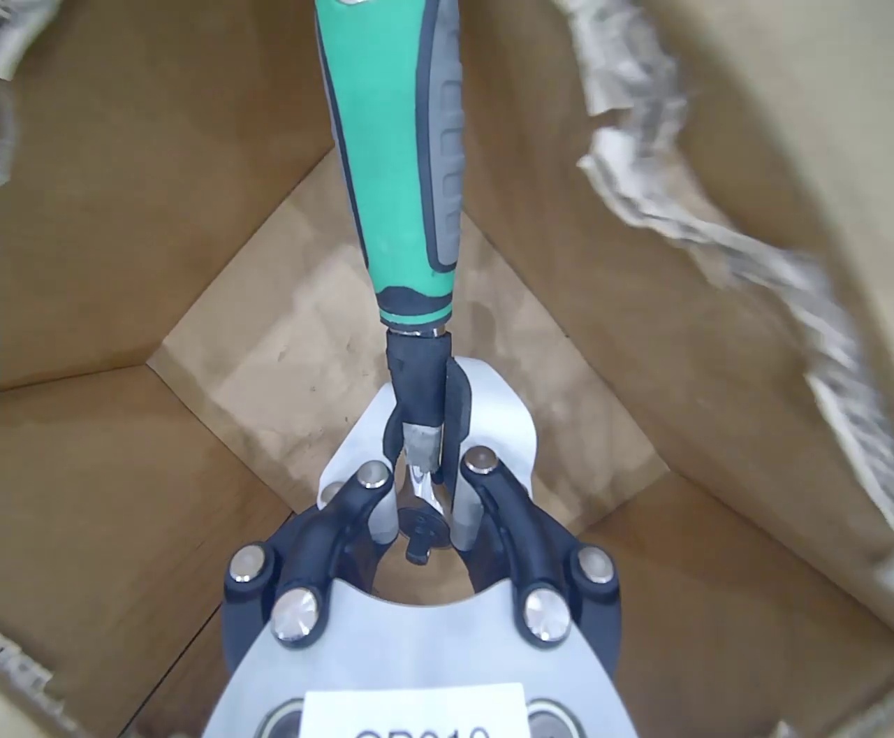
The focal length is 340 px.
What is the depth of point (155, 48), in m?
0.080
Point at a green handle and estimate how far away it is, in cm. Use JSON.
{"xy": [389, 57], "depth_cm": 6.2}
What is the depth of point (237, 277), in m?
0.202
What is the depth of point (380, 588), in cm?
24.9
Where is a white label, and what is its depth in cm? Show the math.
Position in the image: (489, 711)
Opposite edges: (303, 710), (526, 710)
Size in pixels = 526 - 303 = 223 px
Real size ≈ 3.2 cm
Depth = focal length * real size / size in pixels = 340 * 3.2 / 223 = 4.9 cm
